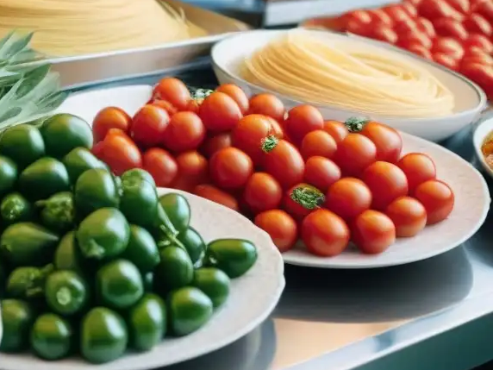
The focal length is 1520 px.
From the viewpoint of this photo, the metal container at 68,69 is 171 centimetres away.
The pile of orange tomatoes at 277,167 sits 147 centimetres from the camera.
The straight-line distance between the white plate at 421,128 and the pile of fresh spaghetti at 37,0 is 48 centimetres.
Relative to the camera, the white plate at 421,128 sits at a depth of 165 centimetres.
From where the picture was taken, the pile of fresh spaghetti at 37,0 is about 183 centimetres away.
